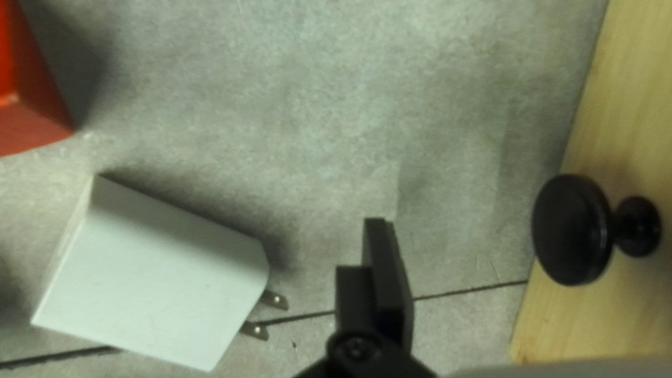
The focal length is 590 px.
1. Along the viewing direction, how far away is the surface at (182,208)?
17 centimetres
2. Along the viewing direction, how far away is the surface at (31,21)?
14 centimetres
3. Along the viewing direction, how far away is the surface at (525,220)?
21 centimetres
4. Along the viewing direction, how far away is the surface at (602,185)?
18 centimetres
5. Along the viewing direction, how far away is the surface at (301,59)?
16 centimetres
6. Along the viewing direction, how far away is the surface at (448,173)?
19 centimetres
